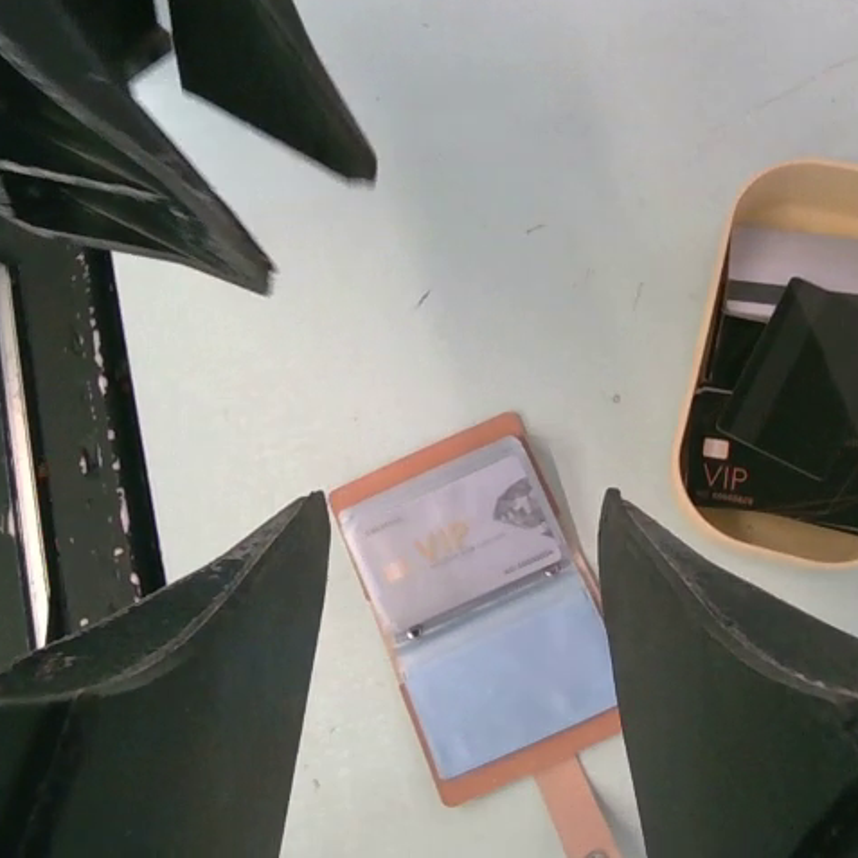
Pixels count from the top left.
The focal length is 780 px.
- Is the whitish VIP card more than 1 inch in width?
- Yes
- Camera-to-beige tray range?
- Roughly 15.0 inches.
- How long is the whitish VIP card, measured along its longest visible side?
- Maybe 3.7 inches.
